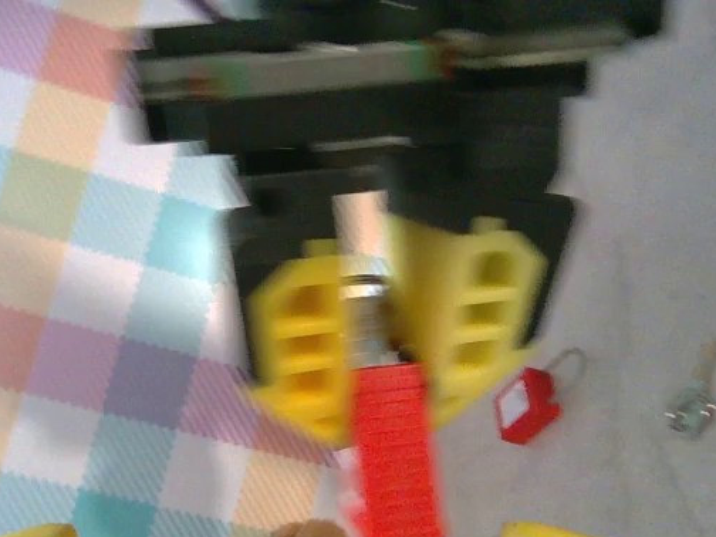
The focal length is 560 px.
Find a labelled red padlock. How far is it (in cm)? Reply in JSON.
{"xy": [526, 405], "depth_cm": 39.2}
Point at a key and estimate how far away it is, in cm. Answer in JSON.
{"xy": [691, 412], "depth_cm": 28.4}
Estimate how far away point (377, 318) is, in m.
0.160
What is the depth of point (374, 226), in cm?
69.2
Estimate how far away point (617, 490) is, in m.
0.319
